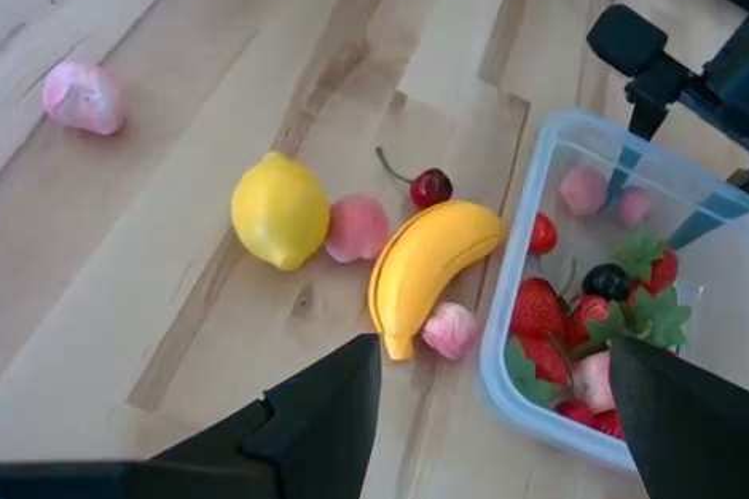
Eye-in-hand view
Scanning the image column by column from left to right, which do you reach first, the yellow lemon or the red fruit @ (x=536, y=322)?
the yellow lemon
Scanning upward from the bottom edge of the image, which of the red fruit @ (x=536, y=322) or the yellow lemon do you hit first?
the red fruit
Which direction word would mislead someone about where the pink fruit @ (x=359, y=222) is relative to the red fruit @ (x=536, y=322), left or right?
right
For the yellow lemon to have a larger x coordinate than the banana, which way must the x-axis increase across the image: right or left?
left
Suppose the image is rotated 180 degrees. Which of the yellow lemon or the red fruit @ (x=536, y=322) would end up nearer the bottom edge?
the yellow lemon
